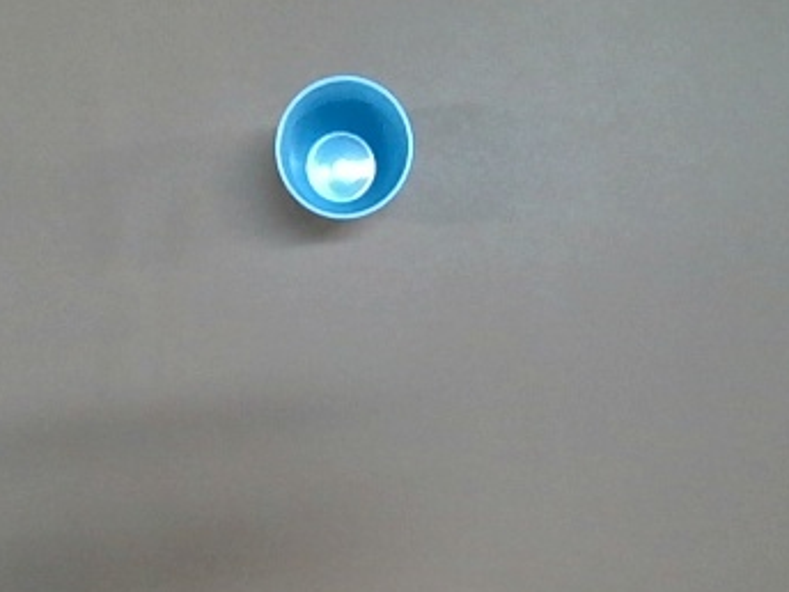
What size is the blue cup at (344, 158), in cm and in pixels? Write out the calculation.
True size ≈ 8.8 cm
Endpoints: (344, 76), (344, 219)
Size in pixels = 219 − 76 = 143 px
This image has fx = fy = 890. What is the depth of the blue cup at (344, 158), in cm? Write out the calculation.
Depth = focal length × true size / size in pixels = 890 × 8.8 / 143 = 54.8 cm
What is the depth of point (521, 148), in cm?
60.5
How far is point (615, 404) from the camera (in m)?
0.64
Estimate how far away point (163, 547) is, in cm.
65.6
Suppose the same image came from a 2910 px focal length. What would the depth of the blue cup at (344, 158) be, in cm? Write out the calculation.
Depth = focal length × true size / size in pixels = 2910 × 8.8 / 143 = 179.1 cm
